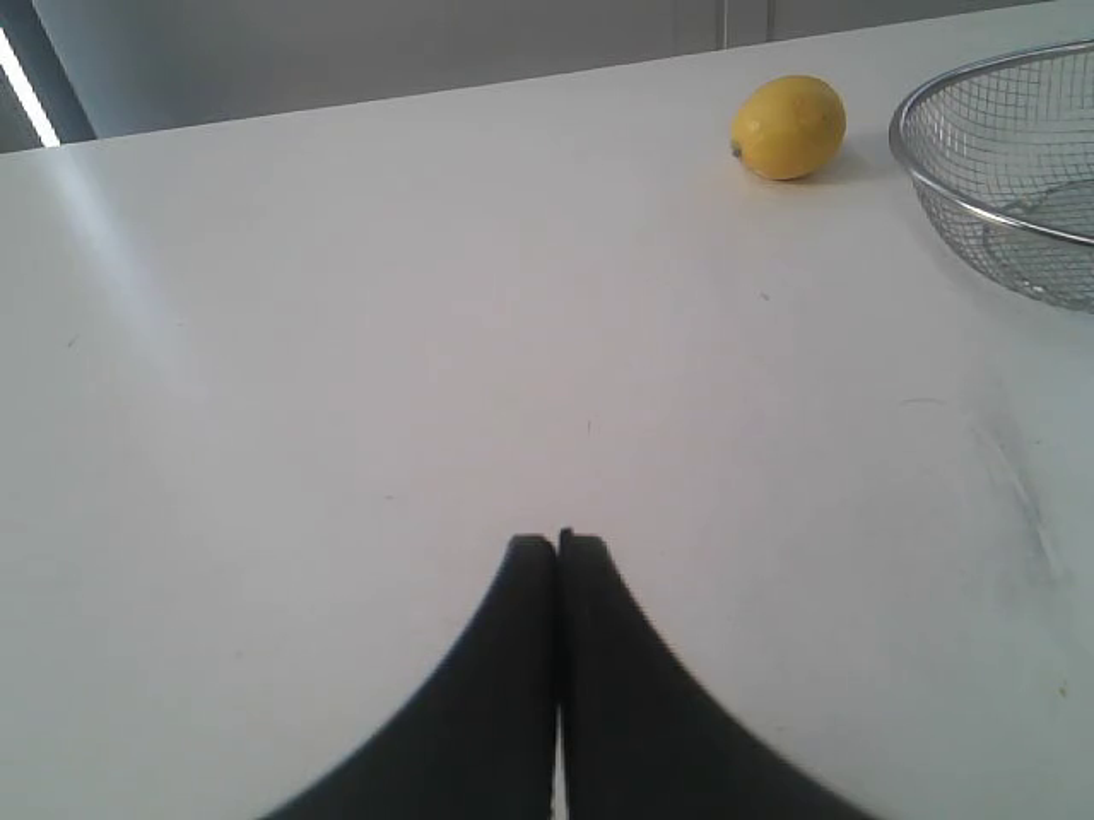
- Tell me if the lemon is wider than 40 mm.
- yep
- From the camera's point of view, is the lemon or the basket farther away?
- the lemon
